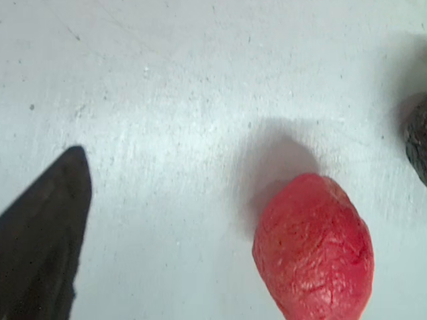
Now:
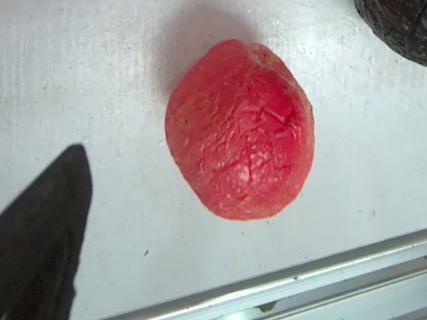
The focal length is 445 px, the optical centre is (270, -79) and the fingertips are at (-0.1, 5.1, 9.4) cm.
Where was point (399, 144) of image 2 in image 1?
[426, 280]
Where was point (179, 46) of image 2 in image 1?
[261, 168]
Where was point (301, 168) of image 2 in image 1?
[365, 297]
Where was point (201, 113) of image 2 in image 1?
[294, 237]
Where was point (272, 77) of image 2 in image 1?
[349, 214]
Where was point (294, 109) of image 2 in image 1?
[364, 244]
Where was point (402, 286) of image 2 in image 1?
out of view
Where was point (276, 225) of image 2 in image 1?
out of view
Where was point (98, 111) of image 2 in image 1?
[191, 218]
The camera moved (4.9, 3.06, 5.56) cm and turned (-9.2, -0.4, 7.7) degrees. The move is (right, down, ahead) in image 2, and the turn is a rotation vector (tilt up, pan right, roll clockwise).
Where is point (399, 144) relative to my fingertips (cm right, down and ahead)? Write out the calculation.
Match in image 1: (426, 280)
Lens distortion: small
Without the rotation = (426, 280) rotated by (9.2, 0.4, -7.7) degrees = (451, 155)
Disparity in x = 451 - 399 = 52 px
Pixels from centre = 451 - 270 = 181 px
Depth = (focal length * move right - pixels from centre * move ahead) / disparity = (445 * 4.9 - 181 * 5.56) / 52 = (2180.5 - 1006.36) / 52 = 1174.14 / 52 = 22.6 cm
Right of the camera ~ 6.5 cm
Down from the camera ~ 10.5 cm
Offset = (right, down, depth) - fingertips = (6.5, 10.5, 22.6) - (-0.1, 5.1, 9.4) = (6.6, 5.4, 13.2) cm
If I closed now, would that point be between the fingertips? no
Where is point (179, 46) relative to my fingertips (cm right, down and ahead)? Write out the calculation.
Match in image 1: (261, 168)
Lens distortion: small
Without the rotation = (261, 168) rotated by (9.2, 0.4, -7.7) degrees = (291, 81)
Disparity in x = 291 - 179 = 112 px
Pixels from centre = 291 - 270 = 21 px
Depth = (focal length * move right - pixels from centre * move ahead) / disparity = (445 * 4.9 - 21 * 5.56) / 112 = (2180.5 - 116.76) / 112 = 2063.74 / 112 = 18.4 cm
Right of the camera ~ -3.8 cm
Down from the camera ~ 4.9 cm
Offset = (right, down, depth) - fingertips = (-3.8, 4.9, 18.4) - (-0.1, 5.1, 9.4) = (-3.7, -0.2, 9.0) cm
If I closed now, would that point be between the fingertips? no
